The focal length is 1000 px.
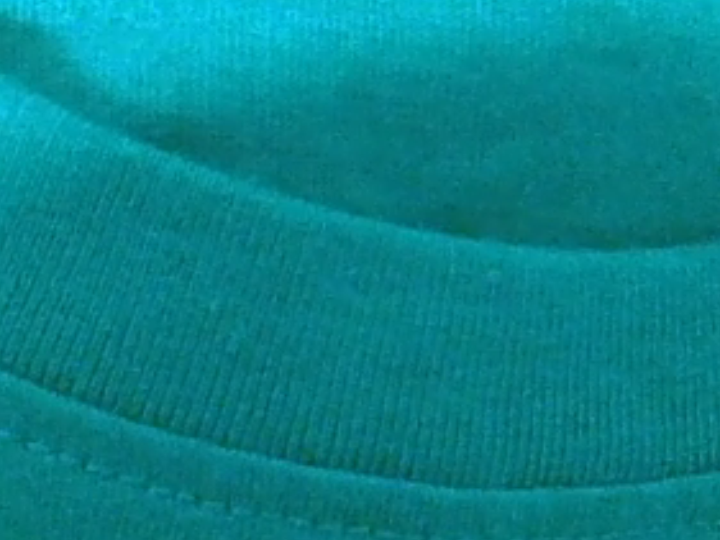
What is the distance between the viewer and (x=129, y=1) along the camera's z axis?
0.102m

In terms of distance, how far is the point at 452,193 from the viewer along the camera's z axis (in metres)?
0.101

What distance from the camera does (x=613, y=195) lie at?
0.337ft

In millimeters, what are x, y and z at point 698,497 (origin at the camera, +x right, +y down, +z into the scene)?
(32, 21, 94)

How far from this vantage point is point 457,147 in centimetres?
10.1

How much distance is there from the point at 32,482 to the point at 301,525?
2.4cm

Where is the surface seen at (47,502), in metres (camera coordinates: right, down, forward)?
(-0.028, 0.021, 0.088)

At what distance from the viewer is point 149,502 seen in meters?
0.088

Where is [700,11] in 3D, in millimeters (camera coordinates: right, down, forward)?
(36, -27, 107)

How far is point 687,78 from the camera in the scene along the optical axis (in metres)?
0.105

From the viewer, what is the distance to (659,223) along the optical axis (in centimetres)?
10.3

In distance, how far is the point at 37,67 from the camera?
0.098 metres

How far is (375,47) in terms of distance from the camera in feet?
0.333
